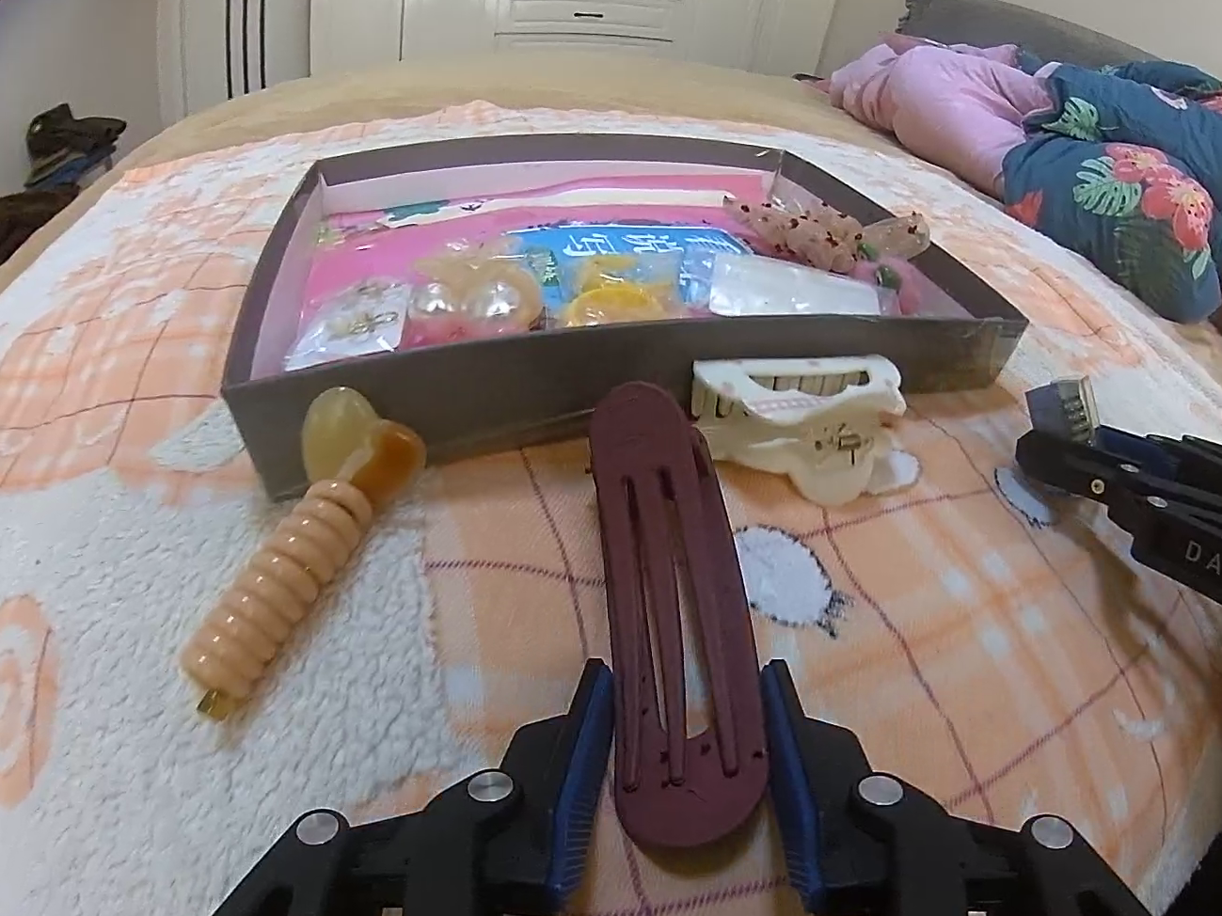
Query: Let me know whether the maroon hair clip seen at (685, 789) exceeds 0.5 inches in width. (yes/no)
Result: yes
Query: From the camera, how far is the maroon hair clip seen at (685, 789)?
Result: 3.9 inches
